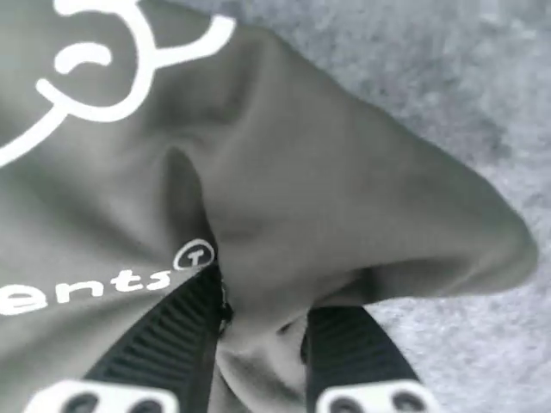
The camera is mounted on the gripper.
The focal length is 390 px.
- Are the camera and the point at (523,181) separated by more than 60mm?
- Yes.
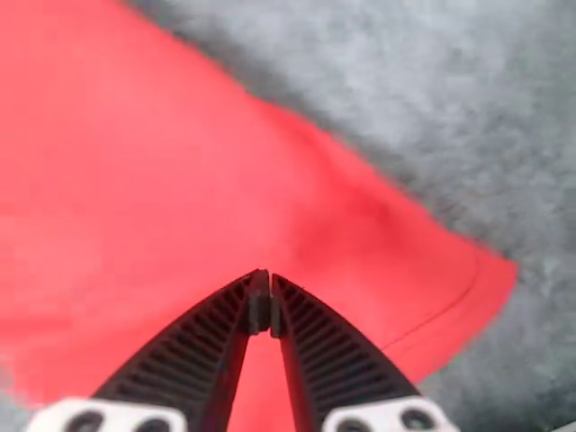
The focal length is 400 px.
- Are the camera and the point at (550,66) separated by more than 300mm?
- No.
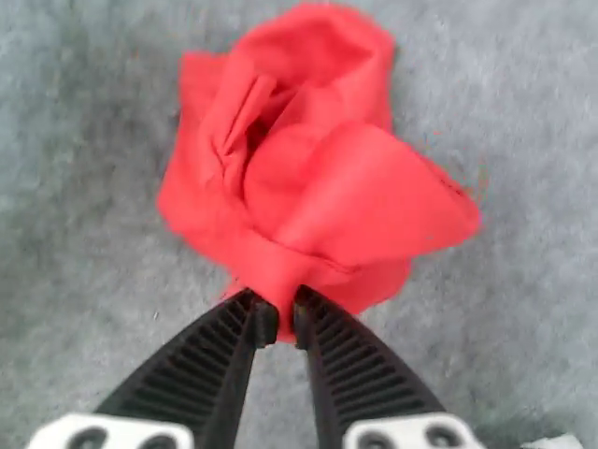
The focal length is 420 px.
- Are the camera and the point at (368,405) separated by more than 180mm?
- No.
